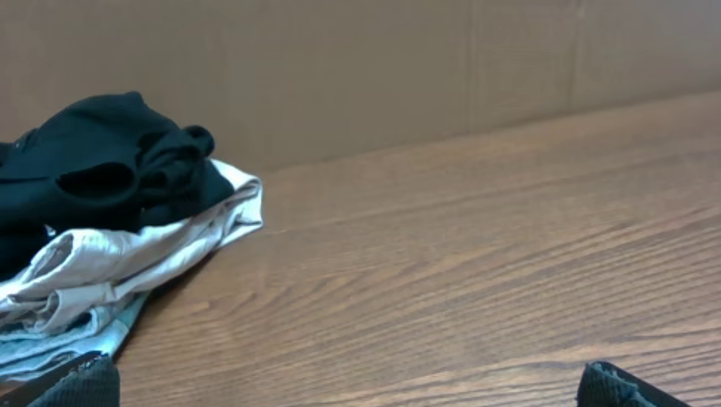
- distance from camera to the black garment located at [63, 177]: 12.4 in.
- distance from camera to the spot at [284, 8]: 20.4 in.
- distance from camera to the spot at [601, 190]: 18.6 in.
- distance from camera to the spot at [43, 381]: 3.0 in.
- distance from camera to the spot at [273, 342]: 13.6 in.
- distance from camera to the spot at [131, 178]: 12.9 in.
